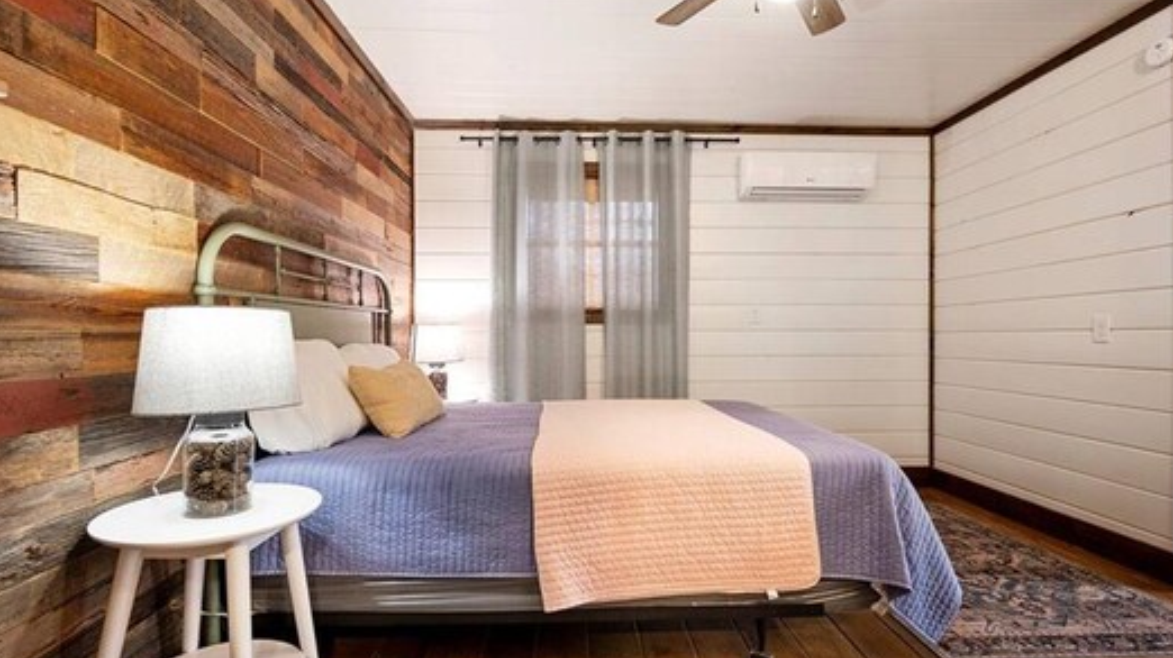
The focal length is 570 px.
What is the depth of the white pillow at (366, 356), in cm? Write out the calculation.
Opposite edges: (340, 355), (401, 355)
Actual span ~ 26.7 cm
Span in pixels = 401 - 340 = 61 px
Distance = focal length * actual span / span in pixels = 570 * 26.7 / 61 = 249.5 cm
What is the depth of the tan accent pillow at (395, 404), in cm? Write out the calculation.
Opposite edges: (354, 398), (443, 398)
Actual span ~ 33.4 cm
Span in pixels = 443 - 354 = 89 px
Distance = focal length * actual span / span in pixels = 570 * 33.4 / 89 = 213.9 cm
